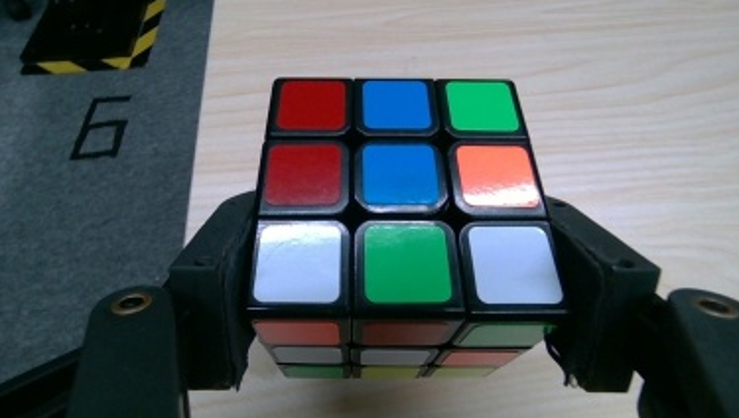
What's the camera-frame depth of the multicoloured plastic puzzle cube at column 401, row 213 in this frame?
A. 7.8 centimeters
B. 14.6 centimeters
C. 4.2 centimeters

A.

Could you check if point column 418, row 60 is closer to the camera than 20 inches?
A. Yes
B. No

A.

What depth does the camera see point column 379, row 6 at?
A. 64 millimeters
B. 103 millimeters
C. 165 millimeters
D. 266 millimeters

D.

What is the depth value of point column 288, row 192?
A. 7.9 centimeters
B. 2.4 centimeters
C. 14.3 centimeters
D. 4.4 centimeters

A.

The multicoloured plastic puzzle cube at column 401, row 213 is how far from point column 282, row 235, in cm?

2.1 centimeters

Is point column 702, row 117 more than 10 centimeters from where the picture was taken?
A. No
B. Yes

B.

